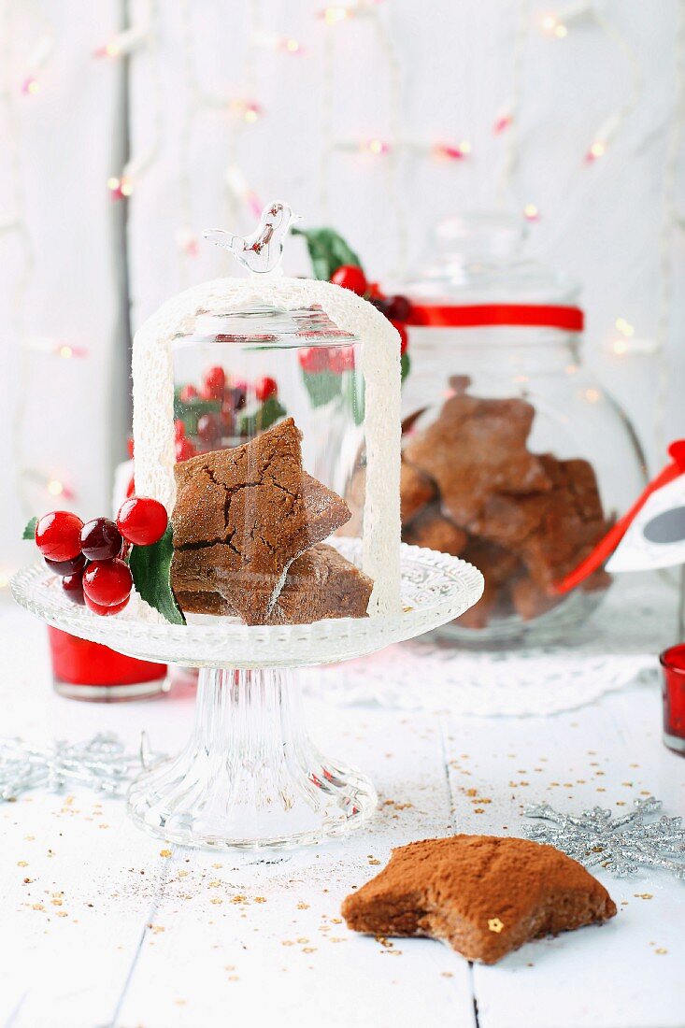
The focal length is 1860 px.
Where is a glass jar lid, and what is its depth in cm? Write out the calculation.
Position in the image: (491, 278)
Edge pixels: (425, 263), (575, 299)
Size in pixels = √((575 − 425)² + (299 − 263)²) = 154 px
Physical size ≈ 7.0 cm
Distance from the camera = focal length × physical size / size in pixels = 1860 × 7.0 / 154 = 84.5 cm
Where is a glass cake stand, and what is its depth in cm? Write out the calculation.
Position in the image: (255, 707)
Edge pixels: (132, 785), (481, 592)
Size in pixels = √((481 − 132)² + (785 − 592)²) = 399 px
Physical size ≈ 14.2 cm
Distance from the camera = focal length × physical size / size in pixels = 1860 × 14.2 / 399 = 66.2 cm
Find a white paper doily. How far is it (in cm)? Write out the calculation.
Position in the image: (517, 671)
Edge pixels: (309, 690), (674, 635)
Size in pixels = √((674 − 309)² + (690 − 635)²) = 369 px
Physical size ≈ 16.1 cm
Distance from the camera = focal length × physical size / size in pixels = 1860 × 16.1 / 369 = 81.2 cm
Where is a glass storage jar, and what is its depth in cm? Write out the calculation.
Position in the image: (509, 434)
Edge pixels: (476, 215), (540, 640)
Size in pixels = √((540 − 476)² + (640 − 215)²) = 430 px
Physical size ≈ 19.2 cm
Distance from the camera = focal length × physical size / size in pixels = 1860 × 19.2 / 430 = 83.1 cm
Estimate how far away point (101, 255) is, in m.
0.944
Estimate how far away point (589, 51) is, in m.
0.899
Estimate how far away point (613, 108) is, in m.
0.902
